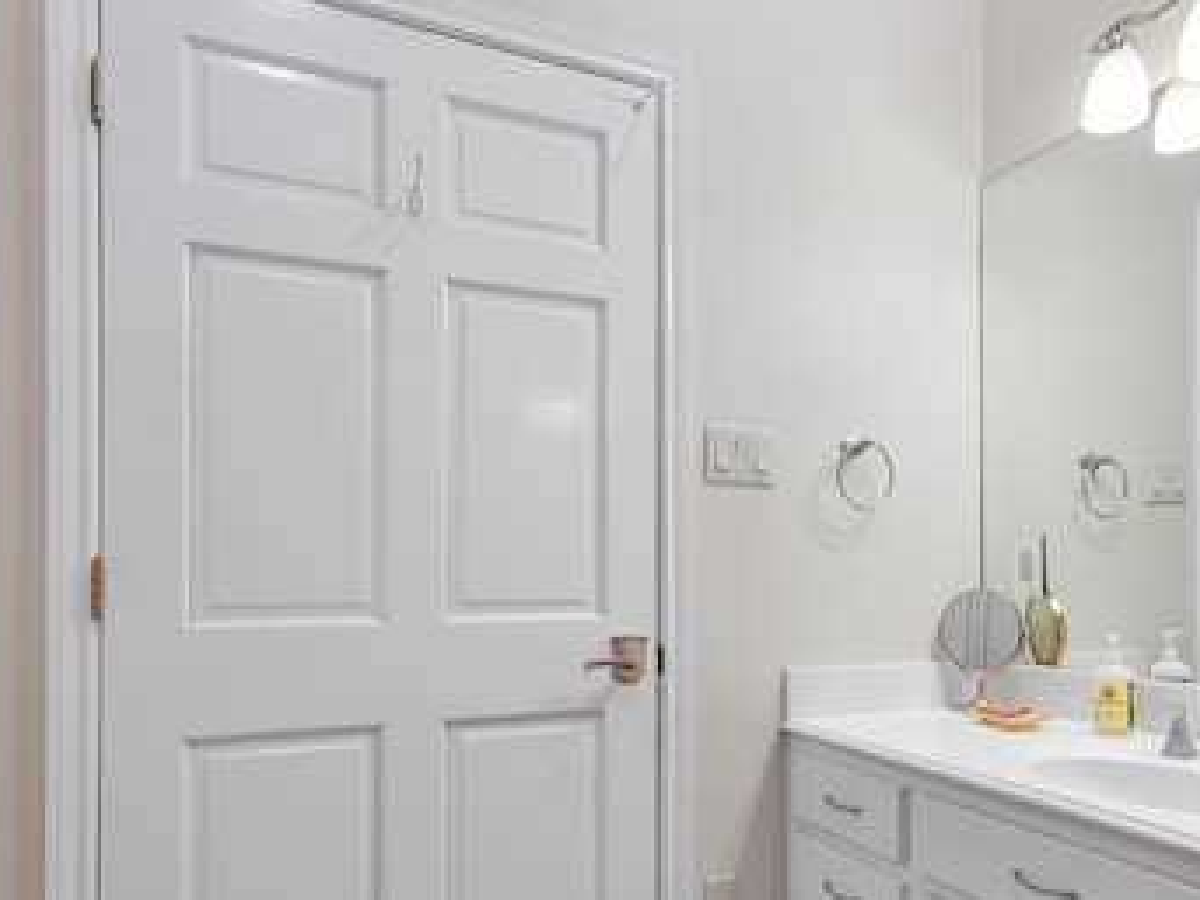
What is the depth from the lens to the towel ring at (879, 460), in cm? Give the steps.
Edge pixels: (865, 435), (865, 515)
Real size parallel to the image plane ≈ 16.6 cm
Size in the image = 515 - 435 = 80 px
Focal length ≈ 900 px
Depth = focal length * real size / size in the image = 900 * 16.6 / 80 = 186.8 cm
